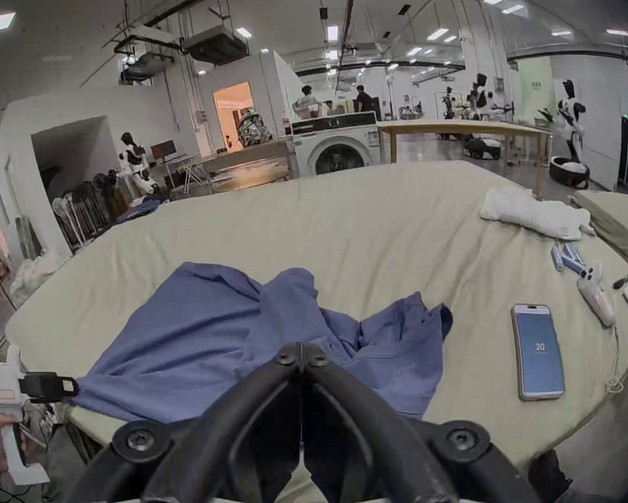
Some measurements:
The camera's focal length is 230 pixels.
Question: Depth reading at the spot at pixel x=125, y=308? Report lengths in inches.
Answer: Close to 16.0 inches.

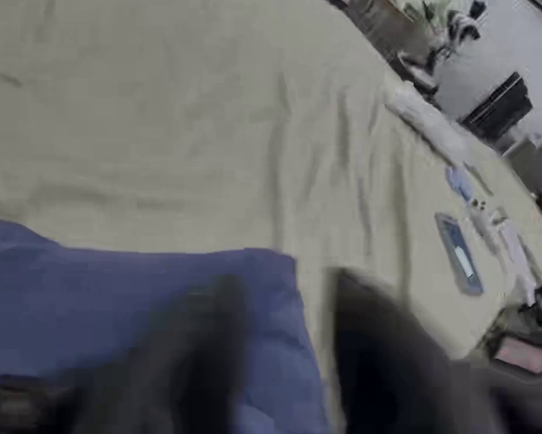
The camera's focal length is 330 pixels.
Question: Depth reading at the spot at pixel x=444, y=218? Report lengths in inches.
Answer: Close to 21.1 inches.

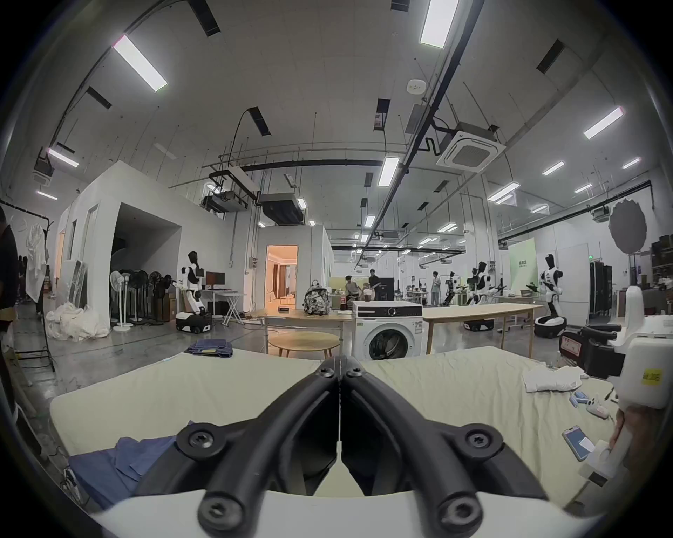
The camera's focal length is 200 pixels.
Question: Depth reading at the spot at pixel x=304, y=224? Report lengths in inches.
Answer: Close to 277.8 inches.

